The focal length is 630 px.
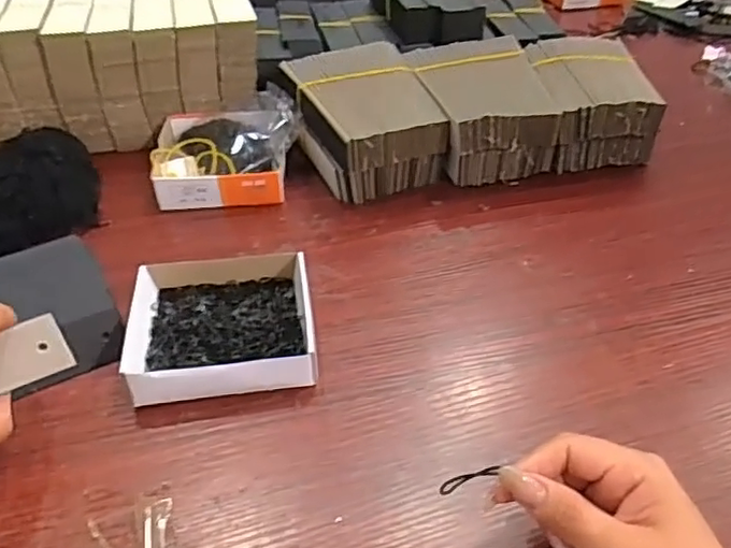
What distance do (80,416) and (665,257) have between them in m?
0.412

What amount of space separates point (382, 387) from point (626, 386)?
15.2 centimetres

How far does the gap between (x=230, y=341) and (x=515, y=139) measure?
0.935 ft

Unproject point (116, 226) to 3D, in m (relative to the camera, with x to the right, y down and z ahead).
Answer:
(-0.189, -0.036, 0.507)

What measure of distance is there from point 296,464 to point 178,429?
70 millimetres

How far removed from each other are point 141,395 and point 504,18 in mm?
518

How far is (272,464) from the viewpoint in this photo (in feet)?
1.115

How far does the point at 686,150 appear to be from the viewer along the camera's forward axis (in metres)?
0.598

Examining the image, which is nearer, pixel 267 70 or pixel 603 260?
pixel 603 260

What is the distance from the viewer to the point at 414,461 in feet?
1.109

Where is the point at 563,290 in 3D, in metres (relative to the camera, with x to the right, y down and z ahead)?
(0.143, 0.012, 0.443)

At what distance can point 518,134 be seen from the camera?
1.696ft

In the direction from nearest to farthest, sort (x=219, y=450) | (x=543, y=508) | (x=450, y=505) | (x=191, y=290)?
(x=543, y=508) → (x=450, y=505) → (x=219, y=450) → (x=191, y=290)

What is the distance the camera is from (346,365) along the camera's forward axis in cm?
39.4

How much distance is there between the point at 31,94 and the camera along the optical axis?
560mm

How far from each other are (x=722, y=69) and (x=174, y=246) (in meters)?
0.634

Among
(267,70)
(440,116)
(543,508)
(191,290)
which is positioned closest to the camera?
(543,508)

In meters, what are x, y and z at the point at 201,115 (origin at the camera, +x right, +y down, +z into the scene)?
(-0.148, -0.145, 0.601)

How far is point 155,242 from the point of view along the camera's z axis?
19.49 inches

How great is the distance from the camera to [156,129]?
0.595 meters

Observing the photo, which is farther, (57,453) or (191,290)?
(191,290)

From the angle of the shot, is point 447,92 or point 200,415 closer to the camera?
point 200,415

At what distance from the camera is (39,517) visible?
322 mm
